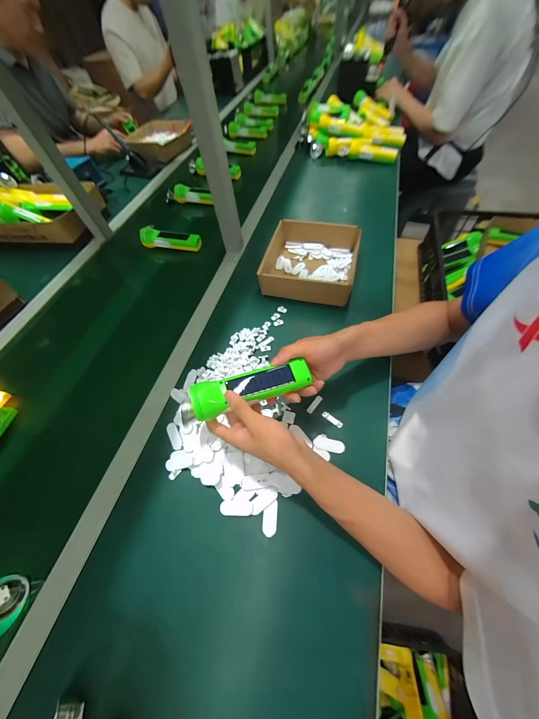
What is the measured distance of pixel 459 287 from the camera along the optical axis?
0.762 metres

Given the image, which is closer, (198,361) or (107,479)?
(107,479)

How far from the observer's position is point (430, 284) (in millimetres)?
831

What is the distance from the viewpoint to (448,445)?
1.051 feet

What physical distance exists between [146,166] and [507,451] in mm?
1287

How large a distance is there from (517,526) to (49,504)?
0.584 meters

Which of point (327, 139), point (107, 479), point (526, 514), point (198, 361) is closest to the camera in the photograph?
point (526, 514)

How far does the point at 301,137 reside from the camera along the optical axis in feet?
3.497

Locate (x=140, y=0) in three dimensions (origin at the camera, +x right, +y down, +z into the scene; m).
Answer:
(-0.671, -1.865, 1.279)

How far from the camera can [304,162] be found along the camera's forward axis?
983mm

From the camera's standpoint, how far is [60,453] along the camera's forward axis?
0.410 metres

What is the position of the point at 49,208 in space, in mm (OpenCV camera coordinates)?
(-647, -445, 725)

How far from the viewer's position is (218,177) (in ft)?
1.892

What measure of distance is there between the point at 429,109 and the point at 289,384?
1.633m

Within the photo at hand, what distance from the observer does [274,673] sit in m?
0.296

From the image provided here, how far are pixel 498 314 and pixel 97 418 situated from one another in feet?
3.441

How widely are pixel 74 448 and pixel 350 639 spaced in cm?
48.8

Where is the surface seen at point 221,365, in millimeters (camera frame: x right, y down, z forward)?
(-97, 11, 495)

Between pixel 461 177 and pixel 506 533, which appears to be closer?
pixel 506 533

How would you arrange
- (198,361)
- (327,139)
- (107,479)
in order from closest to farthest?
(107,479)
(198,361)
(327,139)

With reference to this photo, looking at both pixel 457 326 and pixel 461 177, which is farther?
pixel 461 177

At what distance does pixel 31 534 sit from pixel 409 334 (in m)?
0.664

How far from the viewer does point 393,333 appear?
0.403 meters
